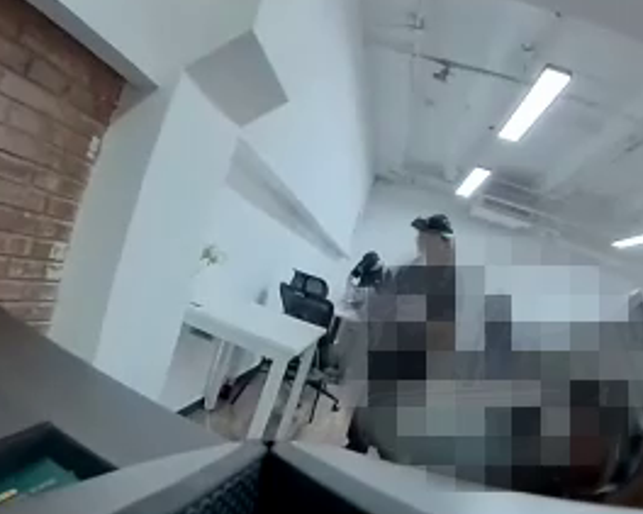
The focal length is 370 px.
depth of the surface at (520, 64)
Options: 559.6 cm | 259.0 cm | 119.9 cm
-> 259.0 cm
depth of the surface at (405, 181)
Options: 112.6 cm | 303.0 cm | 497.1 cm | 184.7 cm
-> 497.1 cm
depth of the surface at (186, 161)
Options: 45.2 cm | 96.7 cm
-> 96.7 cm
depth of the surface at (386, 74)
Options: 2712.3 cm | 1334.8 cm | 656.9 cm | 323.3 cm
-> 323.3 cm
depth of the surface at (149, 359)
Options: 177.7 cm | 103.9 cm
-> 103.9 cm
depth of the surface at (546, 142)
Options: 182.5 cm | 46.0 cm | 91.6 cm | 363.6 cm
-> 363.6 cm
